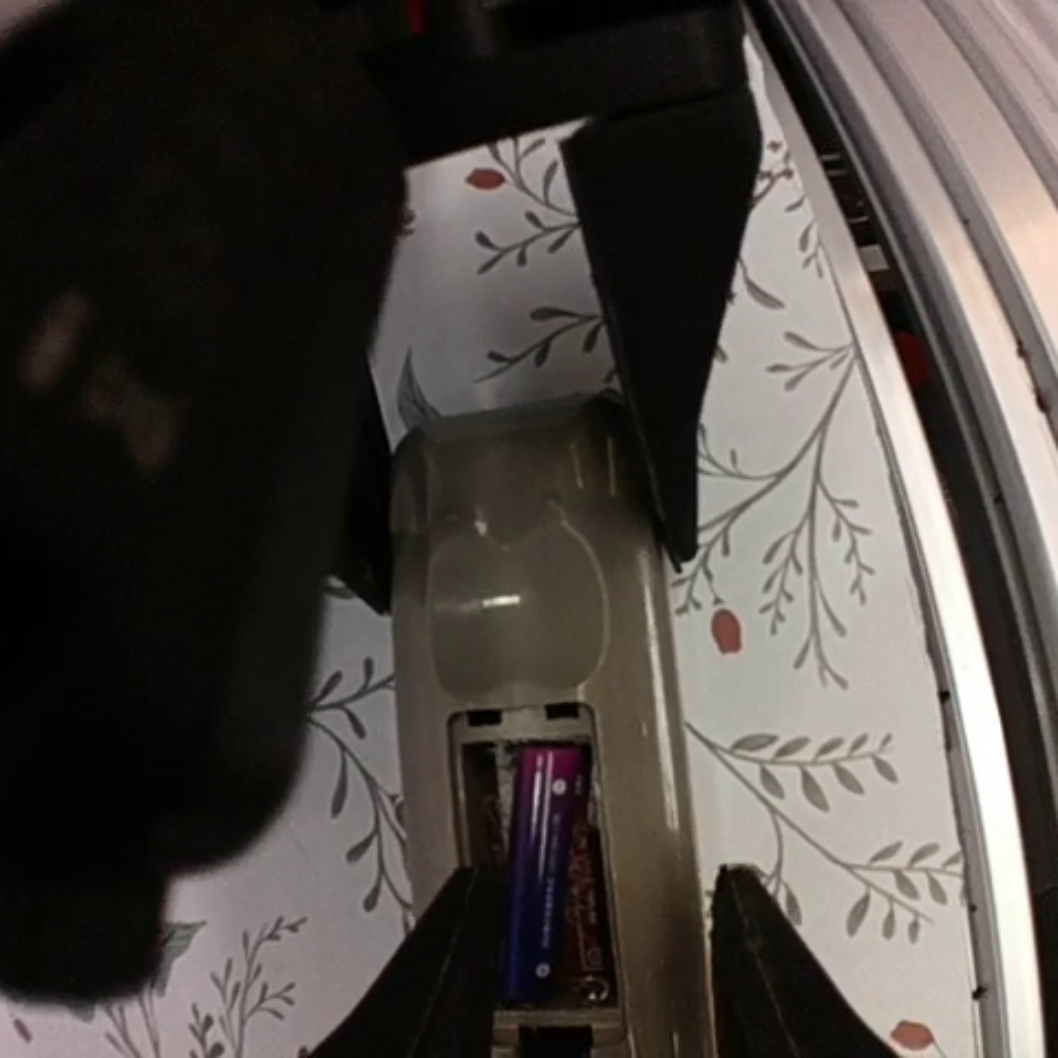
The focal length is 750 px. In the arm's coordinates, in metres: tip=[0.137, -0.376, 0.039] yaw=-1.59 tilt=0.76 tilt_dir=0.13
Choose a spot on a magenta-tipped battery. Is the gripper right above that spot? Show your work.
Magenta-tipped battery: at (551, 783)
Where the gripper would land: (613, 885)
Offset right in the picture ≈ -0.010 m
Offset up in the picture ≈ 0.015 m
Picture right, in the arm's axes = (cos(yaw), sin(yaw)) = (cos(-1.59), sin(-1.59)) = (-0.019, -1.000)
Picture up, in the arm's axes = (-sin(yaw), cos(yaw)) = (1.000, -0.019)
Move = offset right * picture right + offset up * picture up = -0.010 * (-0.019, -1.000) + 0.015 * (1.000, -0.019) = (0.015, 0.010) m
New position = tip + move = (0.137, -0.376) + (0.015, 0.010) = (0.152, -0.366) m
Length of the move = sqrt(0.015^2 + 0.010^2) = 0.018 m
Lined up (within 0.02 m)? 0.018 < 0.02, so yes
